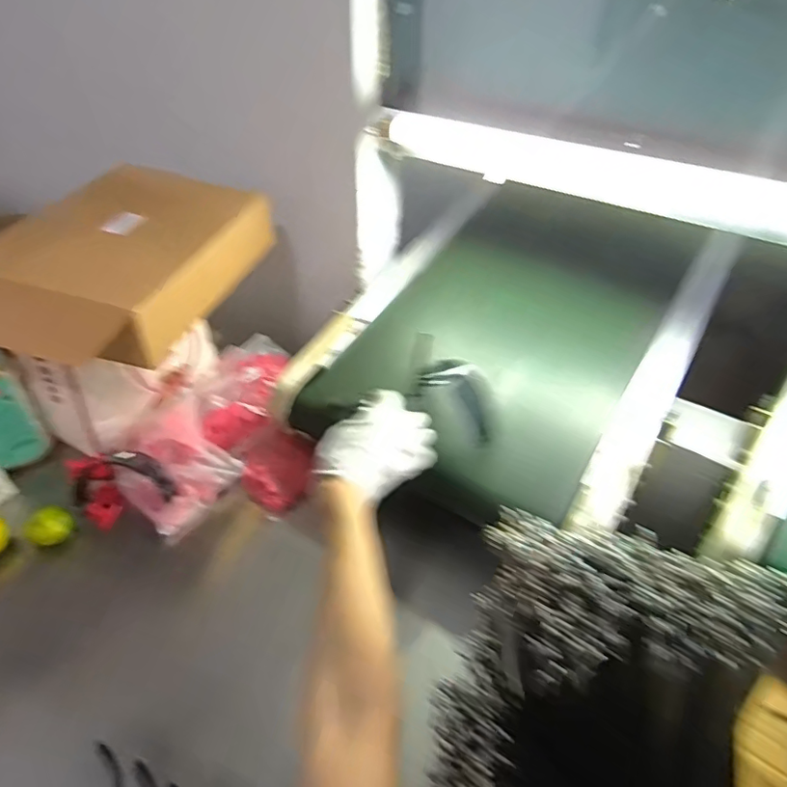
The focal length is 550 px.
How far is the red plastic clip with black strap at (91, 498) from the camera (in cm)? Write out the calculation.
Endpoints: (89, 457), (105, 530)
True size ≈ 10.5 cm
Size in pixels = √((105 - 89)² + (530 - 457)²) = 75 px
Distance from the camera = focal length · true size / size in pixels = 550 · 10.5 / 75 = 77.0 cm
